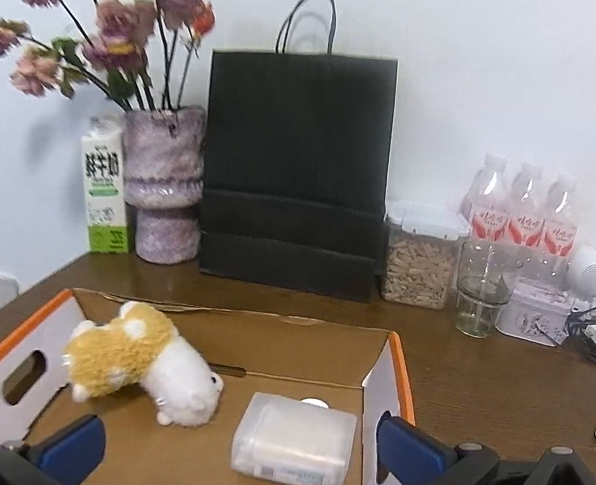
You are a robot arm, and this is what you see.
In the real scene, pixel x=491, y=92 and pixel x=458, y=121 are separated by 7 cm, point to point.
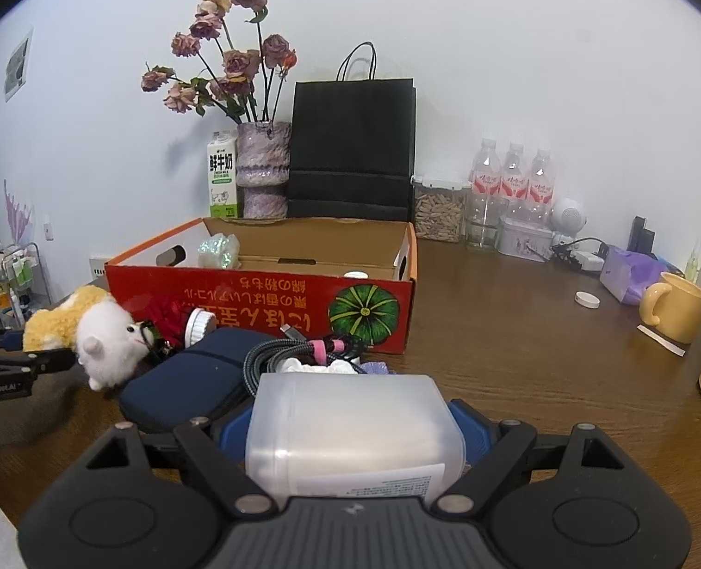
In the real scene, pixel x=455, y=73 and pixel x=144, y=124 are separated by 91 cm, point to point.
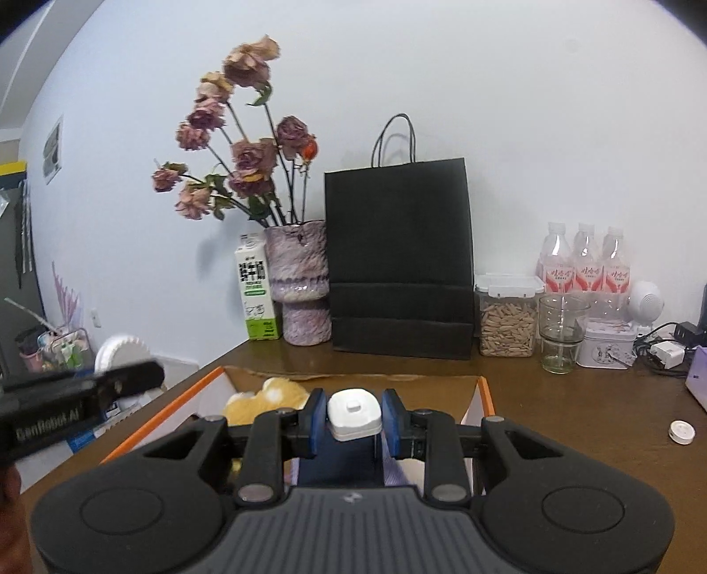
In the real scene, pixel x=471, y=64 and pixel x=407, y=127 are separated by 19 cm, point to point.
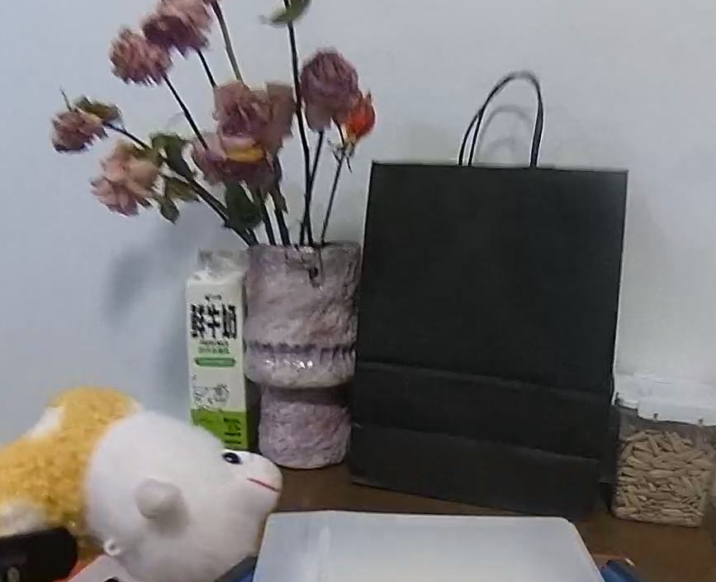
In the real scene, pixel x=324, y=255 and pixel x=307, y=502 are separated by 25 cm, point to point.
